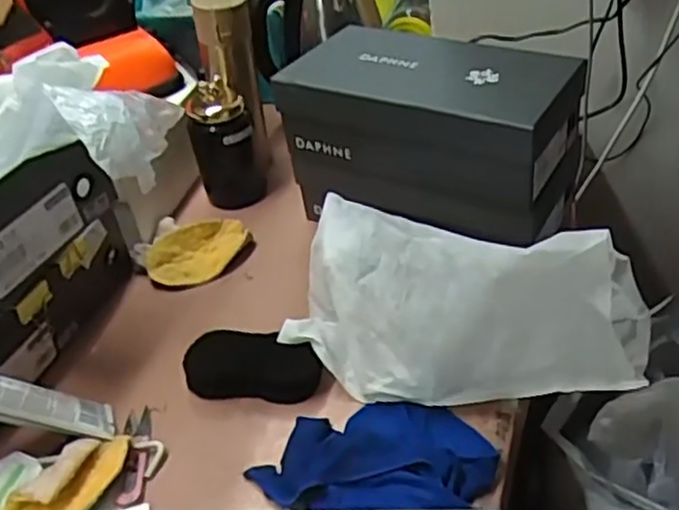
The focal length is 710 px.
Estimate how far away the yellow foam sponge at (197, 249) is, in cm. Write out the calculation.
Edge pixels: (144, 268), (252, 238)
Real size ≈ 12.8 cm
Size in pixels = √((252 − 144)² + (268 − 238)²) = 112 px
Distance from the camera = focal length × real size / size in pixels = 710 × 12.8 / 112 = 81.1 cm
